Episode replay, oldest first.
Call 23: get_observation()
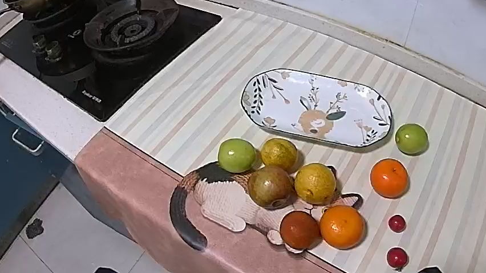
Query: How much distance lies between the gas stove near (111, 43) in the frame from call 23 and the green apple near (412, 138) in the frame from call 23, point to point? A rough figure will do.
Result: ~702 mm
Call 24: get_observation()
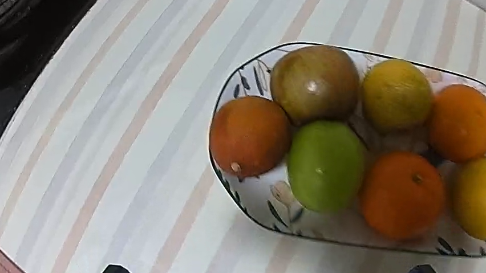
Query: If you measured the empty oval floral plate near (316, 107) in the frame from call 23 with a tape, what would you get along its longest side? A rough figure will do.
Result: ~285 mm
